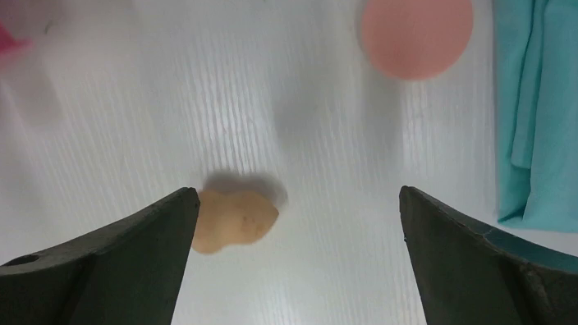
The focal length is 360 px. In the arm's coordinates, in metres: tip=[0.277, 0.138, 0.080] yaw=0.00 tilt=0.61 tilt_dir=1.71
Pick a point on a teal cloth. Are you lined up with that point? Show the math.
Teal cloth: at (571, 0)
Going straight down, the gripper lands at: (308, 148)
Error right in the picture ≈ 0.122 m
Error up in the picture ≈ 0.080 m
Picture right, in the arm's axes = (cos(yaw), sin(yaw)) = (cos(0.00), sin(0.00)) = (1.000, 0.000)
Picture up, in the arm's axes = (-sin(yaw), cos(yaw)) = (0.000, 1.000)
Move = error right × picture right + error up × picture up = 0.122 × (1.000, 0.000) + 0.080 × (0.000, 1.000) = (0.122, 0.080) m
Goal = tip + move = (0.277, 0.138) + (0.122, 0.080) = (0.399, 0.218) m
Distance to move = √(0.122² + 0.080²) = 0.146 m
Lined up (within 0.02 m)? 0.146 ≥ 0.02, so no
